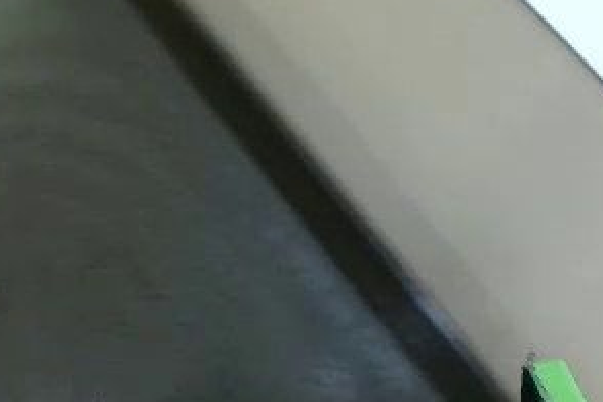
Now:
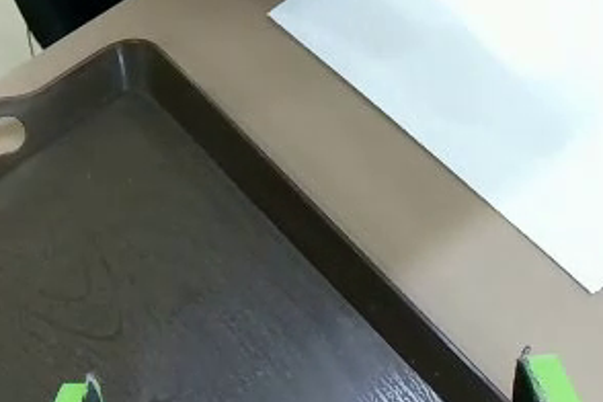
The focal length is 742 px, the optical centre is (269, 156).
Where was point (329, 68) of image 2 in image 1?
out of view
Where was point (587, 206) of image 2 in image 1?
out of view
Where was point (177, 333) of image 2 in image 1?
[79, 313]
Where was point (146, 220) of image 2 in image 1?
[44, 128]
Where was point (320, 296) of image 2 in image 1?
[302, 267]
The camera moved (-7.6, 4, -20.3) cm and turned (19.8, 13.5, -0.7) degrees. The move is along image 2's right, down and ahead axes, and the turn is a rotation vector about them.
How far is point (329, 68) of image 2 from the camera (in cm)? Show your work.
In image 1: out of view, so can't triangulate
Estimated depth ≈ 51.1 cm
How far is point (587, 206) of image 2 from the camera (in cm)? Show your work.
In image 1: out of view, so can't triangulate
Estimated depth ≈ 46.5 cm
